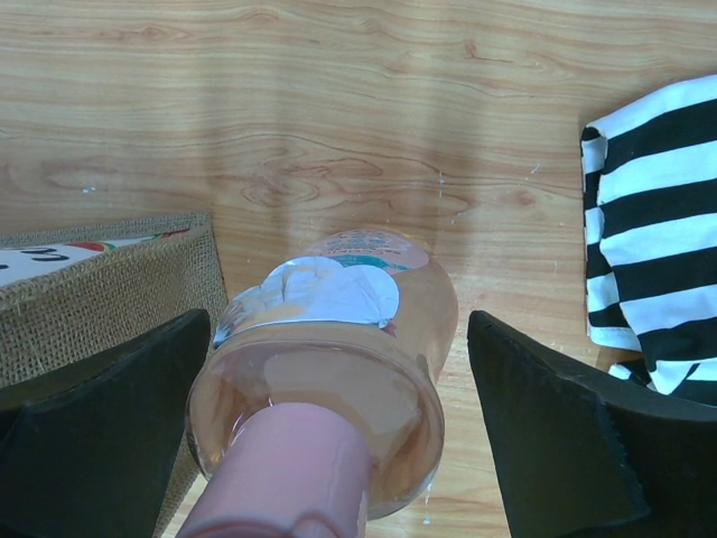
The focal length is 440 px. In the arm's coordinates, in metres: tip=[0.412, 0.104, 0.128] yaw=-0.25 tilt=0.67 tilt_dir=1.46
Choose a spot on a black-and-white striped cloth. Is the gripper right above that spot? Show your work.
Black-and-white striped cloth: at (651, 151)
Spot straight below the gripper: (336, 323)
Gap right in the image: about 0.146 m
Gap up in the image: about 0.062 m
Image right, in the arm's axes = (cos(yaw), sin(yaw)) = (cos(-0.25), sin(-0.25)) = (0.969, -0.247)
Image up, in the arm's axes = (-sin(yaw), cos(yaw)) = (0.247, 0.969)
Move = gap right * image right + gap up * image up = 0.146 * (0.969, -0.247) + 0.062 * (0.247, 0.969) = (0.157, 0.024) m
Target = tip + move = (0.412, 0.104) + (0.157, 0.024) = (0.569, 0.128) m
Distance to move = sqrt(0.157^2 + 0.024^2) = 0.159 m
Lined up (within 0.02 m)? 0.159 >= 0.02, so no
